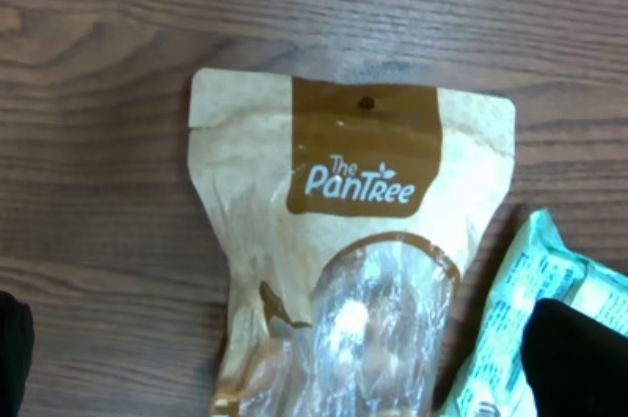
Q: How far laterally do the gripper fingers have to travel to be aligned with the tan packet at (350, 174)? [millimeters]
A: right 35 mm
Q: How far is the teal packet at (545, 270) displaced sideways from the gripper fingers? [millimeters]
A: right 127 mm
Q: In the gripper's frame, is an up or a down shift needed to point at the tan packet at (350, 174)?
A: down
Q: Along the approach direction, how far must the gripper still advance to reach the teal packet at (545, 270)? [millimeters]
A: about 112 mm
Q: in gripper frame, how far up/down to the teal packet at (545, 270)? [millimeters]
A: down 82 mm
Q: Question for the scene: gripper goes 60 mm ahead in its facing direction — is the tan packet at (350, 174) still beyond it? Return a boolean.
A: true
